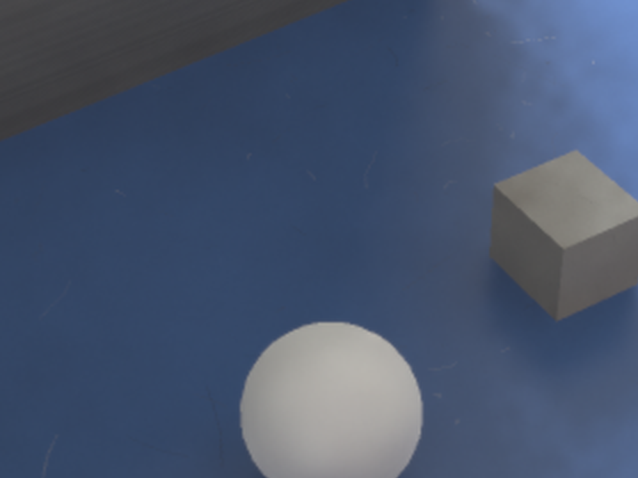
(1) How far apart are the ball at (330, 412) and the spot at pixel (65, 30) in real space, point to point in centimetres?
Solution: 17.0
(2) If I drew a straight line from the block at (568, 234) to the spot at pixel (188, 227), how long would it be in centimetres?
Solution: 10.4
(3) Estimate how far from the lens the ball at (330, 412) is. [centimetres]
Solution: 33.6
(4) At what distance from the camera does the spot at pixel (136, 51) appear in centimetres?
Solution: 47.6
(5) Given 80 centimeters, is the block at (568, 234) nearer the camera than that? (yes/no)
Solution: Yes
(6) Give me the range from the camera to the spot at pixel (341, 145). [centimetres]
Solution: 45.9
(7) 20 centimeters: is the spot at pixel (261, 444) farther than that from the camera? (yes/no)
Solution: Yes
